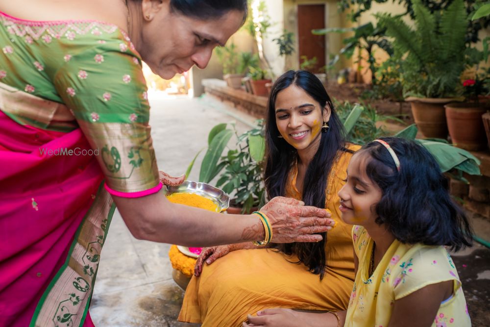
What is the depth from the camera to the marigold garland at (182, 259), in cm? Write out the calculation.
Edge pixels: (168, 253), (194, 270)
Actual size parallel to the image plane ~ 15.8 cm
Apparent size = sqrt((194 - 168)**2 + (270 - 253)**2) = 31 px
Focal length ~ 490 px
Distance = focal length * actual size / apparent size = 490 * 15.8 / 31 = 249.7 cm
